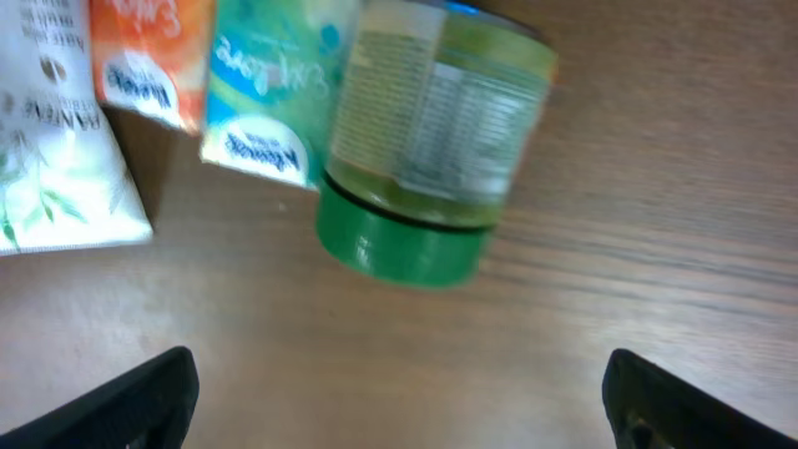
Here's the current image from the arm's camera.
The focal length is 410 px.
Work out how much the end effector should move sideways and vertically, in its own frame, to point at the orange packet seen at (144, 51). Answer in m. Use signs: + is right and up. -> -0.095, 0.067
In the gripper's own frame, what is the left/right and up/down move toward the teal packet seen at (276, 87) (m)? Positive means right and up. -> -0.045, 0.055
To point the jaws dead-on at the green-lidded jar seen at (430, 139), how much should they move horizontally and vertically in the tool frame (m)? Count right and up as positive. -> 0.010, 0.045
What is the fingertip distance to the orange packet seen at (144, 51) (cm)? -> 14.7
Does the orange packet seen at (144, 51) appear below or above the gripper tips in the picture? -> above
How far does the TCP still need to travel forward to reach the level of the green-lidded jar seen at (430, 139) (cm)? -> 4.4
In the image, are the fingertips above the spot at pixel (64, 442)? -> yes
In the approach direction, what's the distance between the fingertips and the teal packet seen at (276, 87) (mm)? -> 84
